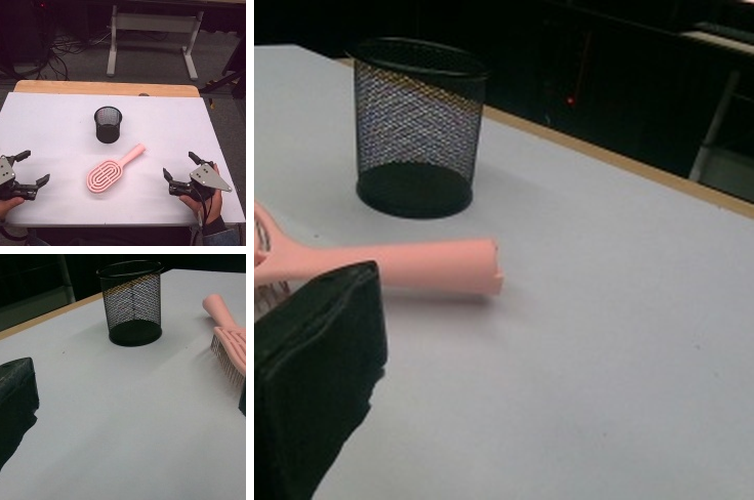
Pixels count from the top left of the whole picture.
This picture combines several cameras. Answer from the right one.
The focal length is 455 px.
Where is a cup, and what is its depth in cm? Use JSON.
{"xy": [417, 125], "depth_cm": 27.4}
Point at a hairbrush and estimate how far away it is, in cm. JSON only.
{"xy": [265, 244], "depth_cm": 21.2}
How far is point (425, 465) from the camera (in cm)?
16.4
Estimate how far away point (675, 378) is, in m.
0.225
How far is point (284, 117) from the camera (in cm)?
40.7
